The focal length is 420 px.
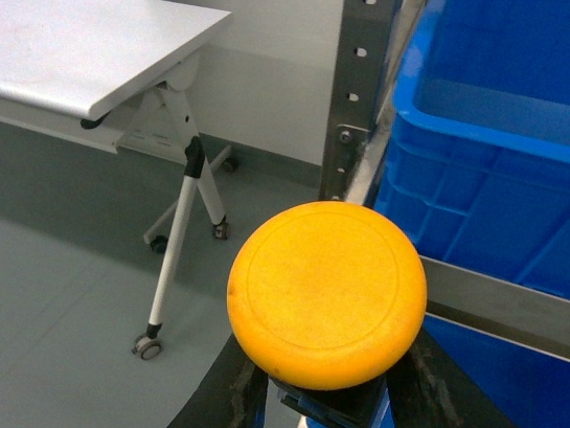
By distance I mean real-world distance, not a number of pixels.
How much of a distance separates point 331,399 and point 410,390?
19 mm

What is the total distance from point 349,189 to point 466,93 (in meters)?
0.25

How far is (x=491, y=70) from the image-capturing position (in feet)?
1.76

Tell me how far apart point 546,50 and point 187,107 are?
2.291 ft

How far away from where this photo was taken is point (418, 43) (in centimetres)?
34.0

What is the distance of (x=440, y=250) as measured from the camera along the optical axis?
37.2 cm

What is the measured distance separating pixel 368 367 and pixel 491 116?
53.9 cm

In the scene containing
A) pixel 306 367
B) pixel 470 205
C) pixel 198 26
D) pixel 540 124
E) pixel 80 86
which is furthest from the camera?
pixel 198 26

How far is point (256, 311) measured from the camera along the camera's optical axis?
71 millimetres

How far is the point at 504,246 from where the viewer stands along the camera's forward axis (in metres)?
0.34

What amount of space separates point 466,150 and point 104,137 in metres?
0.75

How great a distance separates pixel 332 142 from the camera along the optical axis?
486mm

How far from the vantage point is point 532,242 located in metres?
0.33

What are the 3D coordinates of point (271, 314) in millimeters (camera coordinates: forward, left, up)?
(70, 2, -17)

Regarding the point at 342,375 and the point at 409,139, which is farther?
the point at 409,139

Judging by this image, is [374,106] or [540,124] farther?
[540,124]

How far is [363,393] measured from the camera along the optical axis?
0.09m

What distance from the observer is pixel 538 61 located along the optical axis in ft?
1.67

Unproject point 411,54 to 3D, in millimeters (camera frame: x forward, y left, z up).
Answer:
(328, -99, 125)

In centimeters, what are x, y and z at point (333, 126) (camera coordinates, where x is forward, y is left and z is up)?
(47.2, -5.4, 9.9)

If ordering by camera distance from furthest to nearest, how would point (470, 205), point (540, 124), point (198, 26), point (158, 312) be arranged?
point (158, 312), point (198, 26), point (540, 124), point (470, 205)

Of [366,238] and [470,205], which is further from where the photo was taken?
[470,205]

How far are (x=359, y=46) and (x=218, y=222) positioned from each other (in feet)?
3.19
